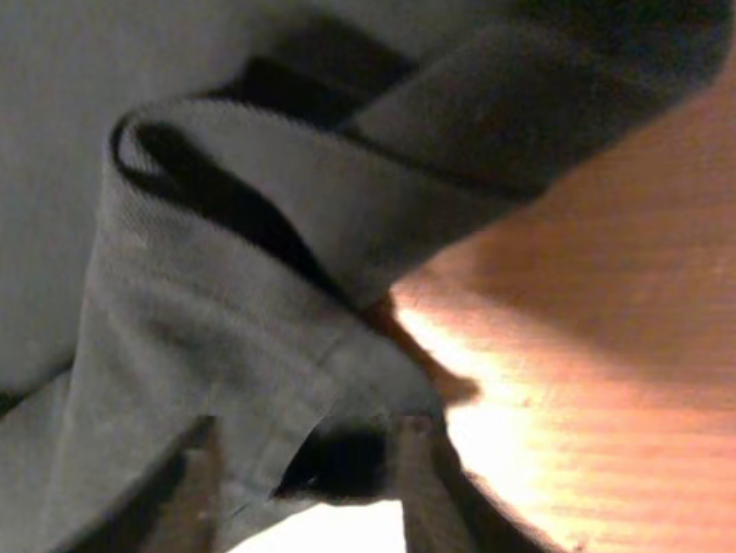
Q1. How much reach is still needed along the approach axis to get level with the fabric seen at (37, 314)? (Unit: cm) Just the number.
A1. 8.0

Q2. Which side would I find the fabric seen at (37, 314) on relative to my fingers, left or right?
A2. left

